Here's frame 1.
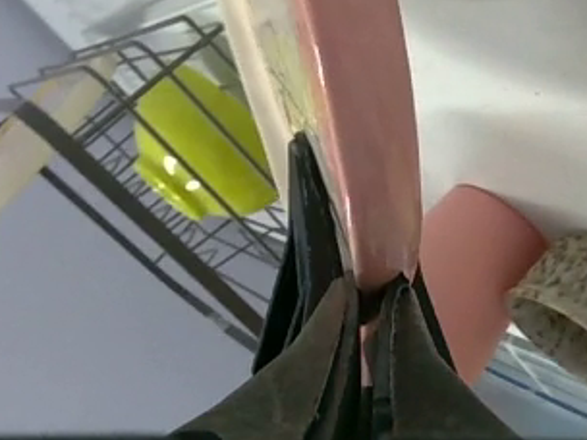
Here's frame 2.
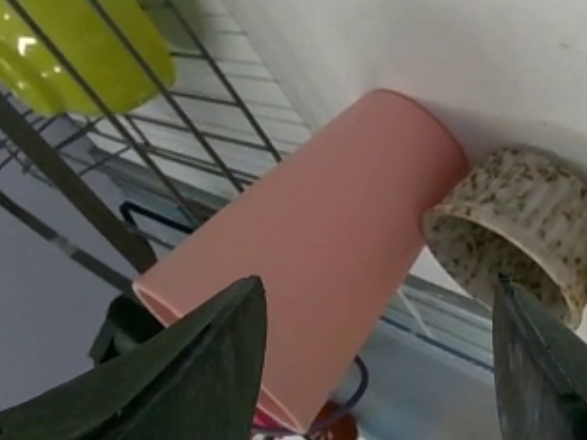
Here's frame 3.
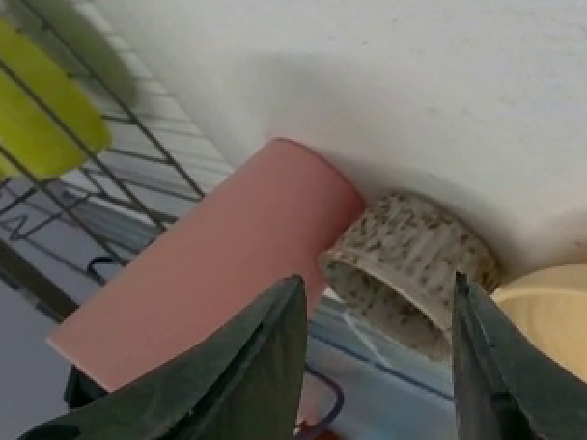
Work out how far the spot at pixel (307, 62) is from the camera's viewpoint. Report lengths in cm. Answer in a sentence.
From the lens, the spot at pixel (307, 62) is about 27.5 cm away.

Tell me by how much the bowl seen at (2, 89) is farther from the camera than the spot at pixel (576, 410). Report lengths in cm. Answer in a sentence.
In this image, the bowl seen at (2, 89) is behind the spot at pixel (576, 410) by roughly 30.8 cm.

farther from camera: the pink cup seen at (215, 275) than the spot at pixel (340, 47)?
Yep

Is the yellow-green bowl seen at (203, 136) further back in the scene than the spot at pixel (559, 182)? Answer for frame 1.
Yep

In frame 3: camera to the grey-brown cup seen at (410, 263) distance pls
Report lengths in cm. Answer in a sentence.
The distance from the camera to the grey-brown cup seen at (410, 263) is 28.4 cm.

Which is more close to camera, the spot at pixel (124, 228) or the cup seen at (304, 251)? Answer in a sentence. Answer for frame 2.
Of the spot at pixel (124, 228) and the cup seen at (304, 251), nearest the camera position is the cup seen at (304, 251).

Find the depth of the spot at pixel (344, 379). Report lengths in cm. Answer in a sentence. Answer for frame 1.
The distance from the camera to the spot at pixel (344, 379) comes out to 9.5 cm.

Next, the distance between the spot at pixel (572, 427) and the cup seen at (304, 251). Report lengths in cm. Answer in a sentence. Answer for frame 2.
The estimated distance from the cup seen at (304, 251) to the spot at pixel (572, 427) is 20.8 cm.

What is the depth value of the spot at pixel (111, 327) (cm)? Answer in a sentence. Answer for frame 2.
The range from the camera to the spot at pixel (111, 327) is 62.9 cm.

